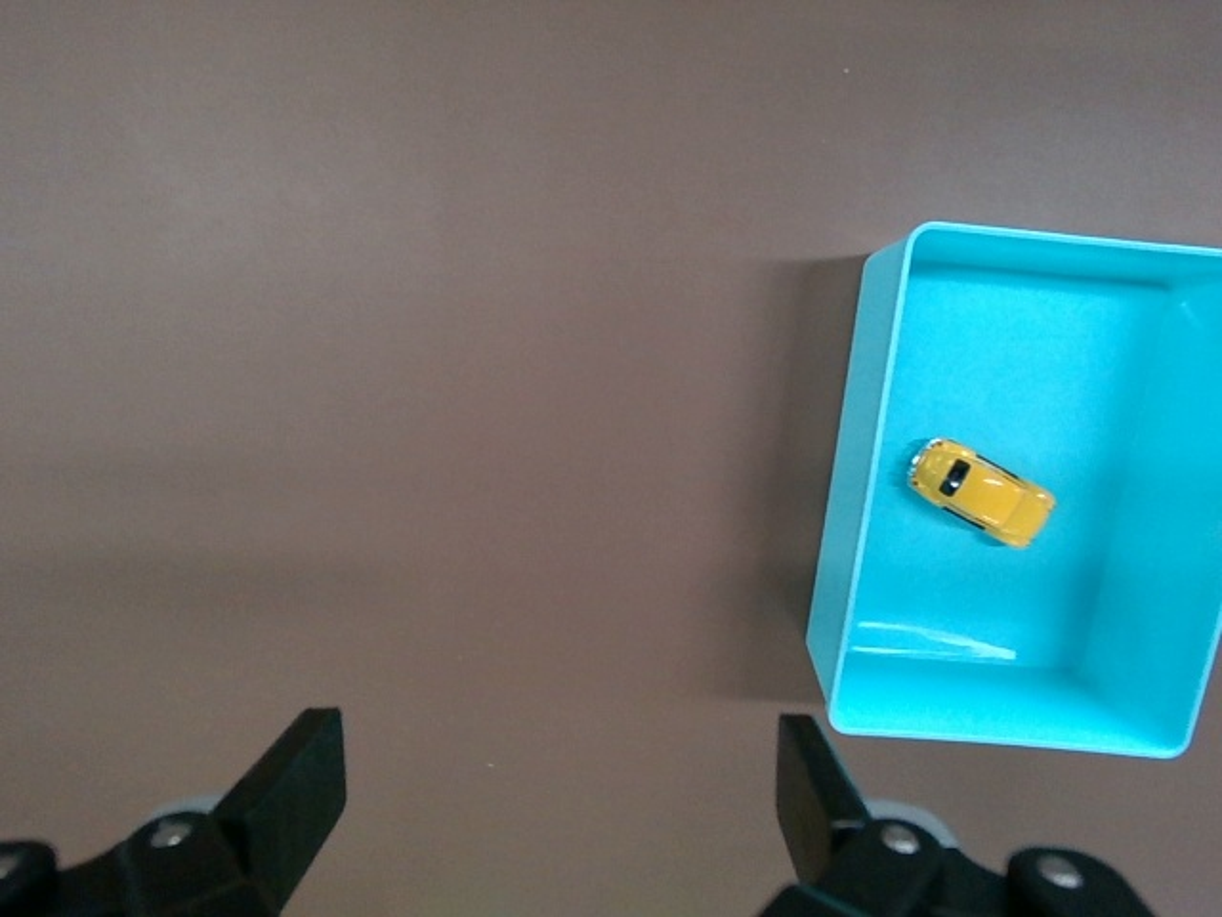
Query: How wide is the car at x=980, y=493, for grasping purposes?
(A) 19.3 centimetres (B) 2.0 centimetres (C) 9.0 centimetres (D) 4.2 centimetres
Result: D
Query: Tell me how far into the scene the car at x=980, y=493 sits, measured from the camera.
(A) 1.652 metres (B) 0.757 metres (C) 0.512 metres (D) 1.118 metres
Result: C
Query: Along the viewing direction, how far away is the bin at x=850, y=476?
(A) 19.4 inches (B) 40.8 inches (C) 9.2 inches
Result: A
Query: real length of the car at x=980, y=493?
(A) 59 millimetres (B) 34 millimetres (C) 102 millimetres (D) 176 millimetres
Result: C
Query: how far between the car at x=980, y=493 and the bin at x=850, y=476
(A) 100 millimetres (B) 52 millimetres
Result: A
